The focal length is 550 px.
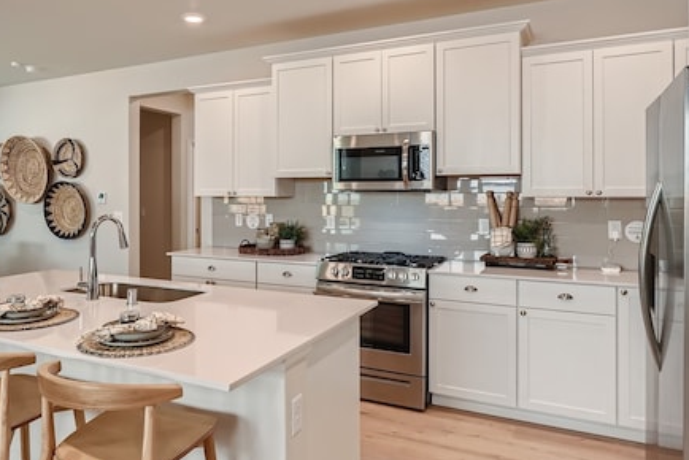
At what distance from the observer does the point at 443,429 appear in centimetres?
330

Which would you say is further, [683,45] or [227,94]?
[227,94]

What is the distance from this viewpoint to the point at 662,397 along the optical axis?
2052mm

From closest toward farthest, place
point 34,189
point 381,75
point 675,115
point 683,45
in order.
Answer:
1. point 675,115
2. point 683,45
3. point 381,75
4. point 34,189

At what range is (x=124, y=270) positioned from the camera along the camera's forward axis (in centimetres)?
507

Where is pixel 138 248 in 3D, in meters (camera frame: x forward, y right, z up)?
(5.22, -2.03, -0.18)

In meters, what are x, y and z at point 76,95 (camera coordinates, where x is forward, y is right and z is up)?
(5.36, -2.77, 1.39)

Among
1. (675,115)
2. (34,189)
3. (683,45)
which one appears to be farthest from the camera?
(34,189)

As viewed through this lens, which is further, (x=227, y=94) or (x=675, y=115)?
(x=227, y=94)

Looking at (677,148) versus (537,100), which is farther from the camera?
(537,100)

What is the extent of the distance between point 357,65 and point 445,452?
2.50m

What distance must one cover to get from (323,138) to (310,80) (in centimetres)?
44

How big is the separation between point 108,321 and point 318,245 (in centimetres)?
250

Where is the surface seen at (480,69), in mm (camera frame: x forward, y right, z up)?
(3499, 840, 1013)

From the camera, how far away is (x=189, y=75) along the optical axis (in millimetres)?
4797

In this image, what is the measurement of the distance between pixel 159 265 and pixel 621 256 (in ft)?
16.1

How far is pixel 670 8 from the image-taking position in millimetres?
3407

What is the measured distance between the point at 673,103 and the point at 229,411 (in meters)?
1.71

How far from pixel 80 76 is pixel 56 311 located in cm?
407

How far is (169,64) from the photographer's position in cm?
489

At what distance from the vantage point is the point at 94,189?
5272mm

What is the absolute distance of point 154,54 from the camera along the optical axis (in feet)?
15.3

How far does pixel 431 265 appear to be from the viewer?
12.0 ft
